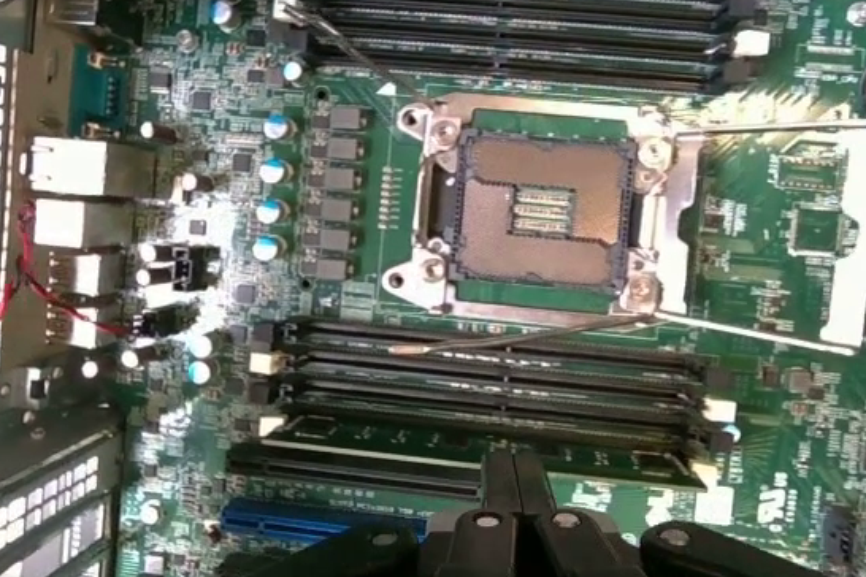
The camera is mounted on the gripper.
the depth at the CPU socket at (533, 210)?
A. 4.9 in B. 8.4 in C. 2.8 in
B.
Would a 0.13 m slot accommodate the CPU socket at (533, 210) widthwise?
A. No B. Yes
B.
